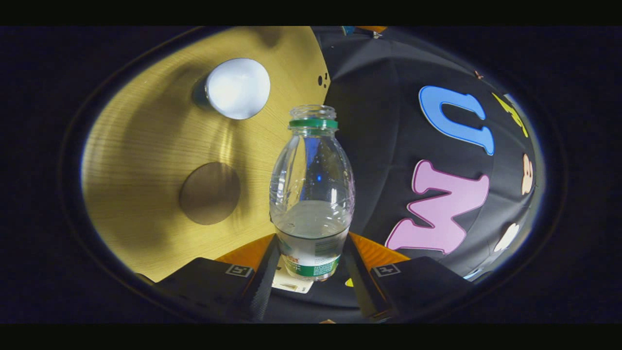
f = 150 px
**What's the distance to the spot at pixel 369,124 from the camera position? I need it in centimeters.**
Its depth is about 45 centimeters.

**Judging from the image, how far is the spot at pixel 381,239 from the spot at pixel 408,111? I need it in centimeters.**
Somewhere around 54 centimeters.

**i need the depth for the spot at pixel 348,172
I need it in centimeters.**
I'd say 10 centimeters.

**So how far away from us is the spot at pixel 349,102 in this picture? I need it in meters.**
It's 0.48 meters away.

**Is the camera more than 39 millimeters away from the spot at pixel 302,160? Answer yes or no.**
Yes

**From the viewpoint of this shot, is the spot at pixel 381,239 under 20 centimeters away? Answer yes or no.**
No

